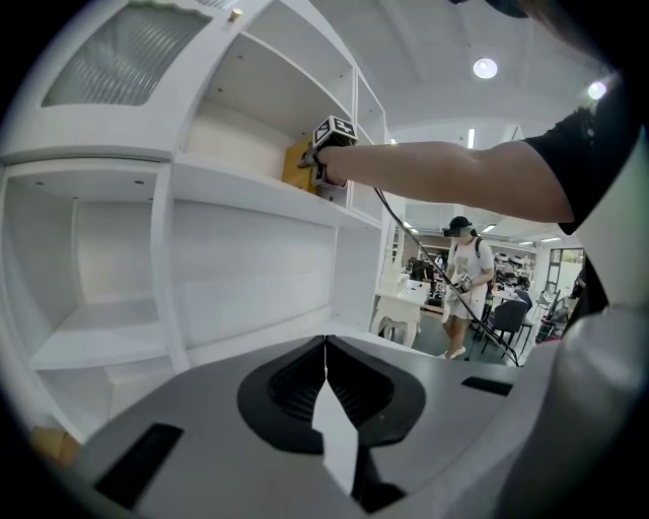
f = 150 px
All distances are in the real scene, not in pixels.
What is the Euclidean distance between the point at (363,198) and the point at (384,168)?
About 50 cm

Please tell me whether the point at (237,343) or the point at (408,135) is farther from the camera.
The point at (408,135)

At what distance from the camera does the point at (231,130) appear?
About 34 cm

